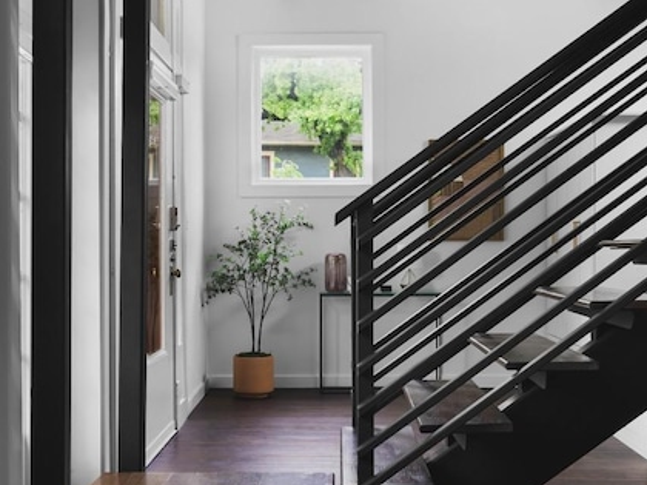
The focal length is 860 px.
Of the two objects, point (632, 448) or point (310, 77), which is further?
point (310, 77)

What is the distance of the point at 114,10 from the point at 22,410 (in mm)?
1712

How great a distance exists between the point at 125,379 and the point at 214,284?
2.98m

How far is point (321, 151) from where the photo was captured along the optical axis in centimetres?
644

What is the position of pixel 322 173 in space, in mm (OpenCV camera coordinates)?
(-6, -522, 6437)

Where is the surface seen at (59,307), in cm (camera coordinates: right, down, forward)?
(-68, 17, 221)

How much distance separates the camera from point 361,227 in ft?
7.99

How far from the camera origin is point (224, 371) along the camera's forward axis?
20.7 feet

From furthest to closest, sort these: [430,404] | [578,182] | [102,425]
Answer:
1. [578,182]
2. [102,425]
3. [430,404]

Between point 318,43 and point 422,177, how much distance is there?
4121 mm

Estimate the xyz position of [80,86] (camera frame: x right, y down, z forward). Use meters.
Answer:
(-0.91, -0.58, 3.21)

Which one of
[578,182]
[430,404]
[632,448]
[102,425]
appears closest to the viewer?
[430,404]

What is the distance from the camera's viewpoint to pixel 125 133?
3083mm

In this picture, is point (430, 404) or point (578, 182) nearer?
point (430, 404)

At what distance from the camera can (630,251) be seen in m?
2.41

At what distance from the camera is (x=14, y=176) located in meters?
2.30

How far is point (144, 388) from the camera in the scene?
309 cm

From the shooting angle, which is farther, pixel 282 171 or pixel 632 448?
pixel 282 171

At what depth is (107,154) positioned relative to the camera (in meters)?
3.26

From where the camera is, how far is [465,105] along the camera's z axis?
20.6 ft

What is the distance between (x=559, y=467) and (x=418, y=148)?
405cm

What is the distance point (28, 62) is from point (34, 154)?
3.52 ft

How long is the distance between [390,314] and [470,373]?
3.84 metres
